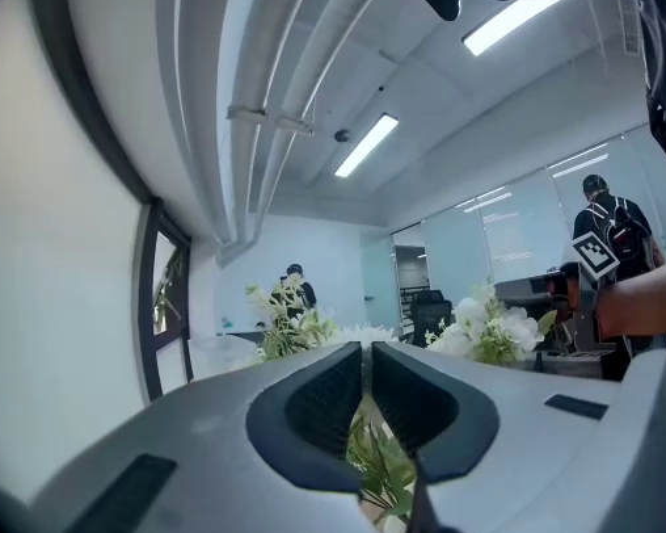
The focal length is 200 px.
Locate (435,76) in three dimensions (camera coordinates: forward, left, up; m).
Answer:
(1.388, -1.054, 2.046)

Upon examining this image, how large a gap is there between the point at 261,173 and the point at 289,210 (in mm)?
759

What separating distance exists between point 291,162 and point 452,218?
105.84 inches

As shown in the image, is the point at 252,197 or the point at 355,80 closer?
the point at 355,80

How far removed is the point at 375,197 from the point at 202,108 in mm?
3816

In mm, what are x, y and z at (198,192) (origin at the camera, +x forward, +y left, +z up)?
(1093, 857, 441)

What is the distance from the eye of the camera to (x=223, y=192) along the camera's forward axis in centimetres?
146.9

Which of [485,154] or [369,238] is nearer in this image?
[485,154]

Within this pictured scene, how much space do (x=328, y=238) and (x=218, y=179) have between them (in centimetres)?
232.1

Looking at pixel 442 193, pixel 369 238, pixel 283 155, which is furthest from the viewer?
pixel 369 238

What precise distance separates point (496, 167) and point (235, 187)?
2.994m

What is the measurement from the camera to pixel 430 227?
3097 millimetres

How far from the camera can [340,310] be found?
331.6 centimetres

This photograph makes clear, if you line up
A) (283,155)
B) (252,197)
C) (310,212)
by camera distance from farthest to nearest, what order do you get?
(310,212) > (252,197) > (283,155)

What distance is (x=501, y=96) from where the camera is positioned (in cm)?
138.7

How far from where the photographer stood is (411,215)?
336.9cm

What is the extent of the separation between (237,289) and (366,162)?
2808mm

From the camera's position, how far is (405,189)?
335.4 centimetres

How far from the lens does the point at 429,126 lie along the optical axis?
2.160 metres

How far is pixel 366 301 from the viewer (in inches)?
139.62

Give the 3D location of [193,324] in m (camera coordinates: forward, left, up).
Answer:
(1.727, 1.345, -0.576)

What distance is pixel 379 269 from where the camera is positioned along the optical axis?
12.387 ft

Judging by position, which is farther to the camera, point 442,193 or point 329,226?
point 329,226
